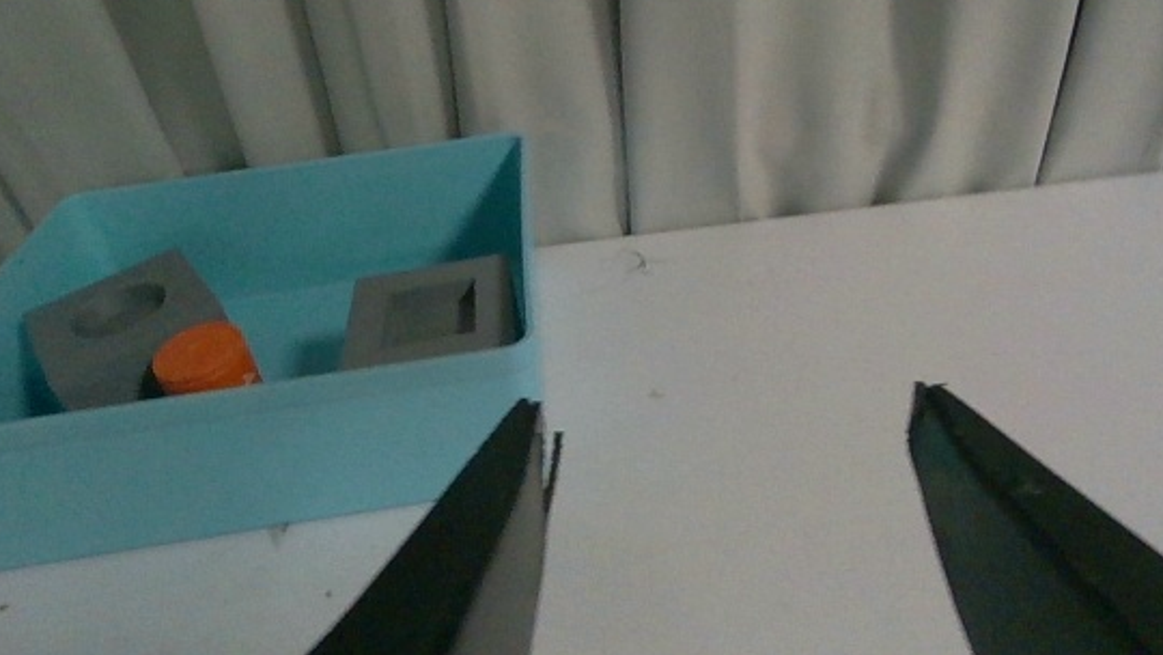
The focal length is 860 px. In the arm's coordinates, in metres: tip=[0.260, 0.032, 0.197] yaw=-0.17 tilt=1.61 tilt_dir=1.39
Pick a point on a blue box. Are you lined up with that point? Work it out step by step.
Blue box: at (67, 490)
Where the gripper would land if it went straight down: below the picture
Gap right in the picture: about -0.305 m
Gap up in the picture: about 0.237 m
Picture right, in the arm's axes = (cos(yaw), sin(yaw)) = (cos(-0.17), sin(-0.17)) = (0.986, -0.169)
Picture up, in the arm's axes = (-sin(yaw), cos(yaw)) = (0.169, 0.986)
Move = gap right * picture right + gap up * picture up = -0.305 * (0.986, -0.169) + 0.237 * (0.169, 0.986) = (-0.261, 0.285) m
New position = tip + move = (0.260, 0.032) + (-0.261, 0.285) = (-0.001, 0.317) m
Distance to move = sqrt((-0.261)^2 + 0.285^2) = 0.386 m
Lined up (within 0.02 m)? 0.386 >= 0.02, so no
